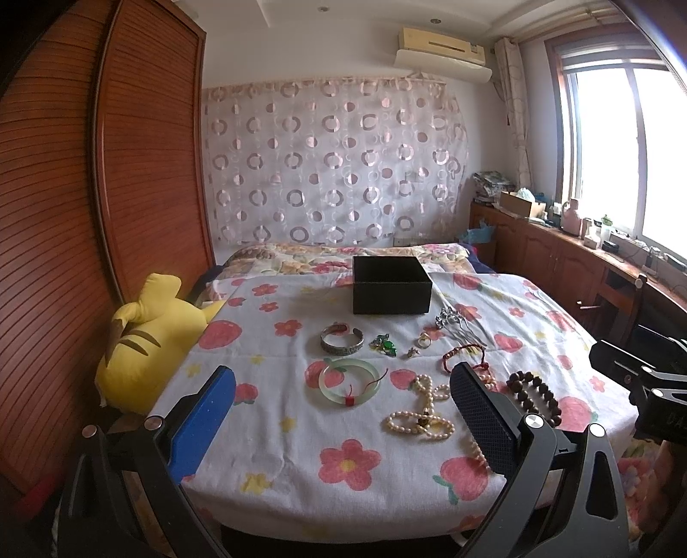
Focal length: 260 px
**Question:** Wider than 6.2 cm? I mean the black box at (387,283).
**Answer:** yes

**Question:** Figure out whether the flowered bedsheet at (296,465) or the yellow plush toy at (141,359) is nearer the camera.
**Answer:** The flowered bedsheet.

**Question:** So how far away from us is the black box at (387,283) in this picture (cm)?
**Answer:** Looks like 40.3 cm.

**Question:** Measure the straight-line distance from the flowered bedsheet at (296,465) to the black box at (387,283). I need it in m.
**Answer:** Straight line: 0.287 m.

